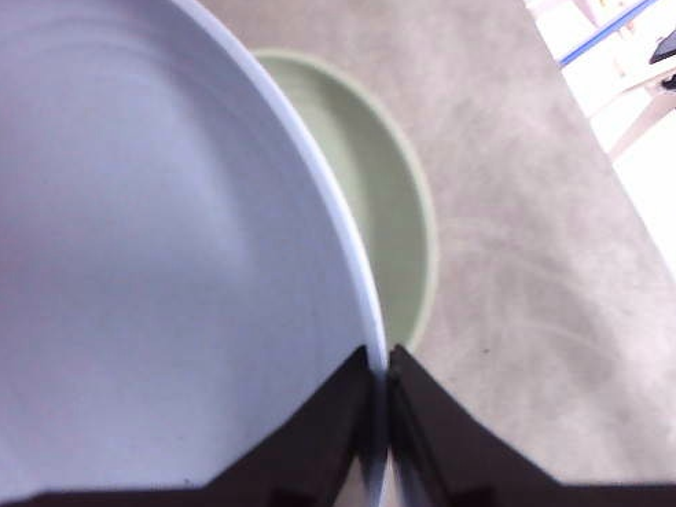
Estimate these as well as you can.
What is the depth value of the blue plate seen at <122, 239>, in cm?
I'd estimate 16.6 cm.
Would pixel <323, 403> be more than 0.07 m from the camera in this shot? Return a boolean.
true
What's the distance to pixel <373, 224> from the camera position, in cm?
That's 32.5 cm.
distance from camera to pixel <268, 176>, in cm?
14.4 cm from the camera.
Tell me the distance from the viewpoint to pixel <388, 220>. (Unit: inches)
Maybe 12.3 in.
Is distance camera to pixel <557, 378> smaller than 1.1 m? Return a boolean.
true
